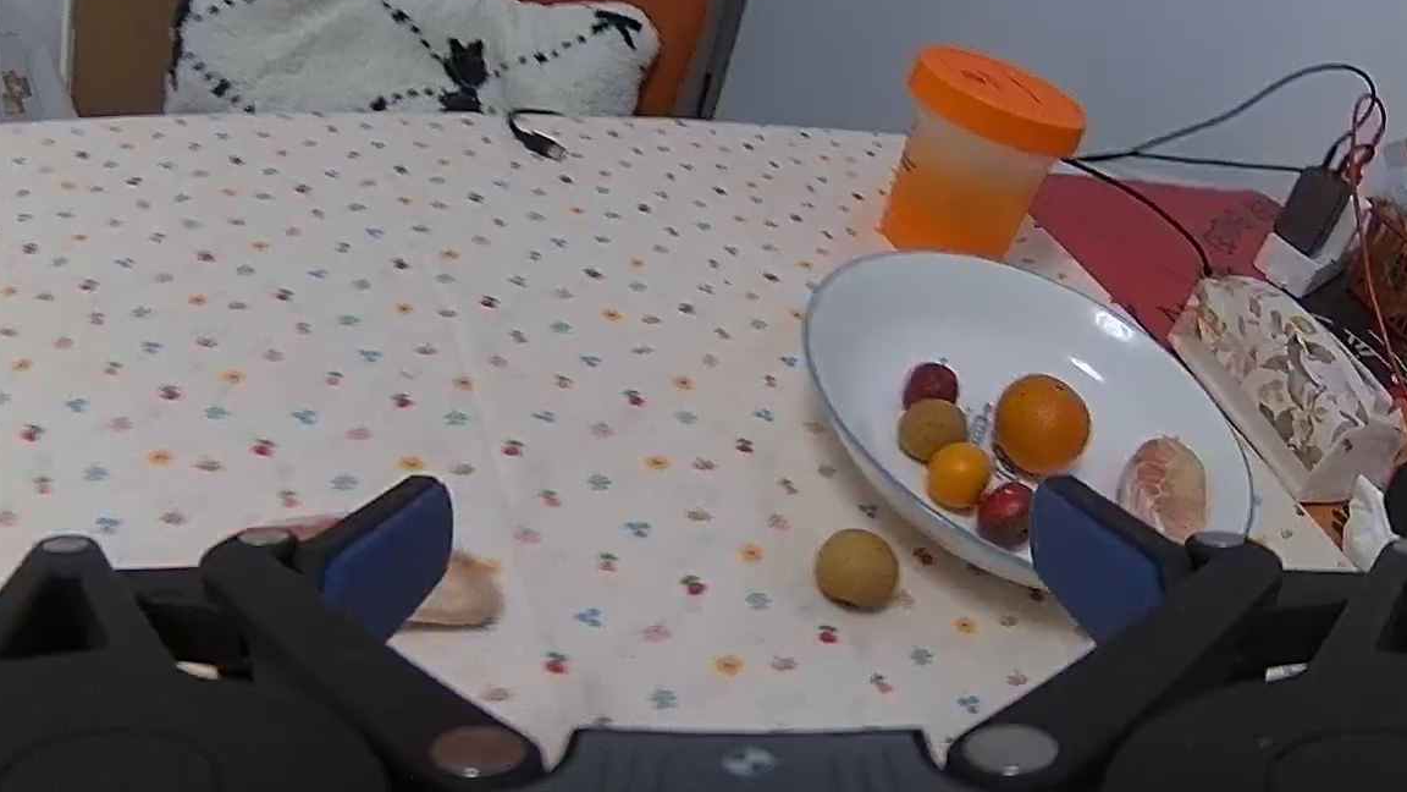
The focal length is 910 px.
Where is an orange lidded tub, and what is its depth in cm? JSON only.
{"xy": [981, 150], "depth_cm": 45.4}
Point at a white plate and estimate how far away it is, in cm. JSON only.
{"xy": [998, 297], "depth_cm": 42.3}
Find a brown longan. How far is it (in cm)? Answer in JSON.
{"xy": [855, 565], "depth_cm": 27.5}
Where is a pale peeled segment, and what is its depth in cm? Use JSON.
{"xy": [1162, 478], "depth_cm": 33.6}
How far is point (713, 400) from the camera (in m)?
0.354
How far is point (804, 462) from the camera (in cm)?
33.6
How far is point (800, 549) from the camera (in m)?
0.299
